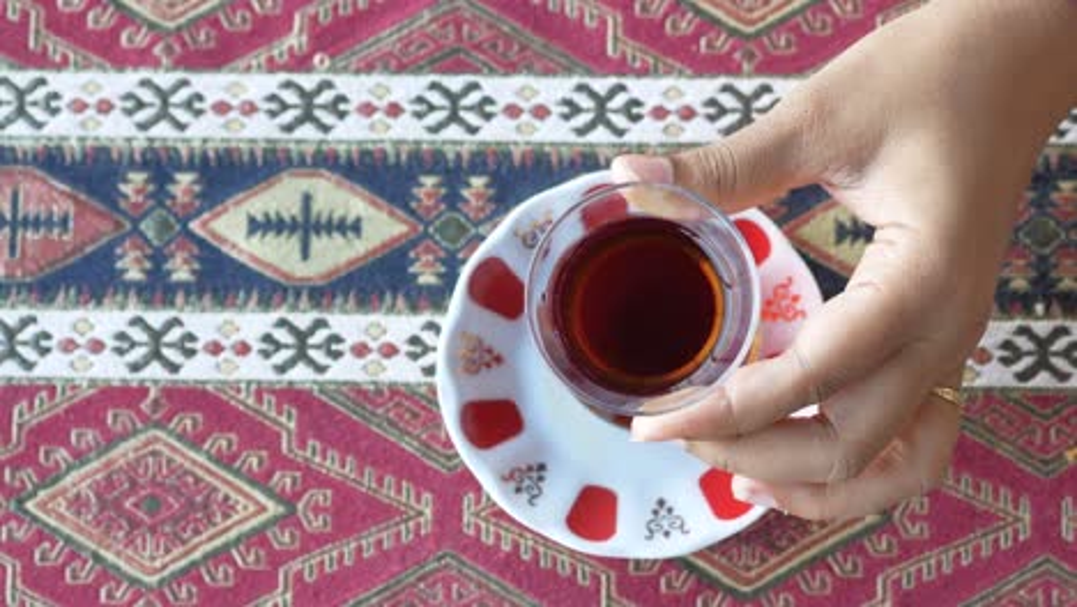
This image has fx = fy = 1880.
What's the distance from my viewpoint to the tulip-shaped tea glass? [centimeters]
48.9cm
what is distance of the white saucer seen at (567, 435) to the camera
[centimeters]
55.4cm
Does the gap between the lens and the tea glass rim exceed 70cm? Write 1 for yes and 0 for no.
0
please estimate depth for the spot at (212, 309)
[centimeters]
59.1cm
